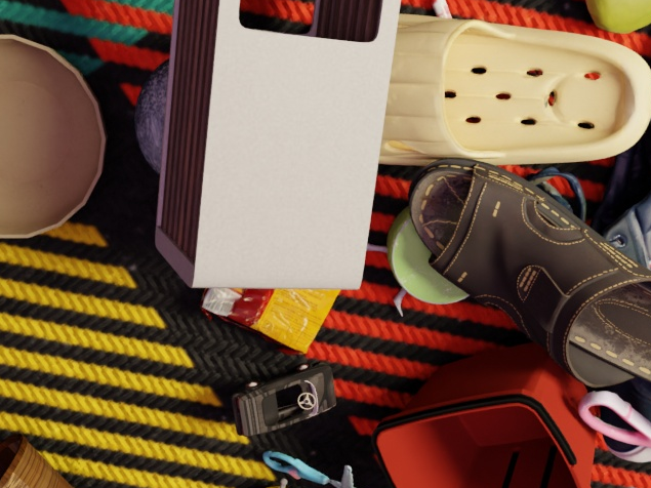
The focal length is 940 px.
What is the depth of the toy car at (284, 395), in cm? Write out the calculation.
Endpoints: (233, 417), (333, 381)
Physical size ≈ 8.6 cm
Size in pixels = √((333 − 233)² + (417 − 381)²) = 106 px
Distance = focal length × physical size ÷ size in pixels = 940 × 8.6 ÷ 106 = 76.3 cm
